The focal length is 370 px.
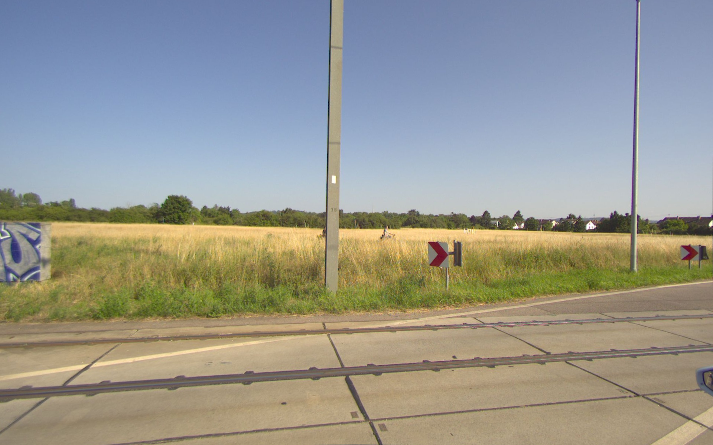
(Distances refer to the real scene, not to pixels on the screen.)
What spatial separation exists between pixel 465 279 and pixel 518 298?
66.9 inches

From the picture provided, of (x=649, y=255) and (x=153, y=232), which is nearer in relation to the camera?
(x=649, y=255)

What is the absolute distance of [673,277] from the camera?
10707 millimetres

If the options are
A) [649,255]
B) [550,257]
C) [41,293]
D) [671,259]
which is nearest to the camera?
[41,293]

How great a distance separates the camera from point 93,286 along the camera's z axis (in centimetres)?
662

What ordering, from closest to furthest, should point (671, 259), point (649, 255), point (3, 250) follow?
point (3, 250) → point (649, 255) → point (671, 259)

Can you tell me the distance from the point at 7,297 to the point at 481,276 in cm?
979

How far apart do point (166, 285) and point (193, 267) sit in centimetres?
57

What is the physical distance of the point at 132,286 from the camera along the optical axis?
6843 mm

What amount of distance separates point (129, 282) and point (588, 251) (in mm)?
13655

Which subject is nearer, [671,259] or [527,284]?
[527,284]

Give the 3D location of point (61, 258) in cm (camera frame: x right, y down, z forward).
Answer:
(-740, 80, 908)

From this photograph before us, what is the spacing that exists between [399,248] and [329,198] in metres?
3.42

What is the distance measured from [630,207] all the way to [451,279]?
726cm

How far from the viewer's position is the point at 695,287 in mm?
9248

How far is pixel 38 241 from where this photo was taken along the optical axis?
23.7ft

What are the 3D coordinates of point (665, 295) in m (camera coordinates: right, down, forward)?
(6.87, 1.52, 8.20)

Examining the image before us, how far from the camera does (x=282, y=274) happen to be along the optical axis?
8184 mm

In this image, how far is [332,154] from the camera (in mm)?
6916

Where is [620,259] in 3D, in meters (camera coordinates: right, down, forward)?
(9.34, 1.16, 13.07)

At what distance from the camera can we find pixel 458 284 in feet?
27.1

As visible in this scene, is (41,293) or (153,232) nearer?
(41,293)

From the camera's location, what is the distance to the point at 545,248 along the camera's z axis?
40.1 ft
